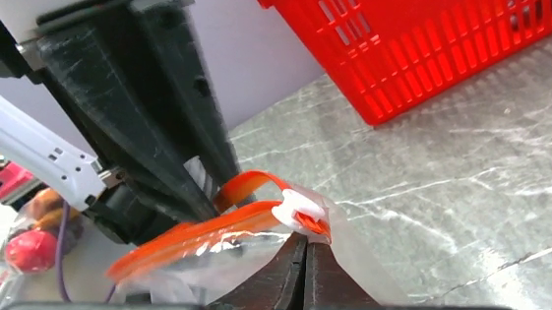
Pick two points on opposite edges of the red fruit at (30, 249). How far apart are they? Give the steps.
Real span ≈ 7.6 cm
Edges: (30, 230), (30, 272)
Span in the image = 272 − 230 = 42 px
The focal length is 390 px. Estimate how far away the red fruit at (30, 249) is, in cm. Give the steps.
Depth = focal length × real span / span in the image = 390 × 7.6 / 42 = 70.6 cm
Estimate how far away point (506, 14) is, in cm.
44.2
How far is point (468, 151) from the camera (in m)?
0.428
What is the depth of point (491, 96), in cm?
46.4
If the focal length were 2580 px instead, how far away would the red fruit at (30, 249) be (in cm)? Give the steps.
Depth = focal length × real span / span in the image = 2580 × 7.6 / 42 = 466.9 cm
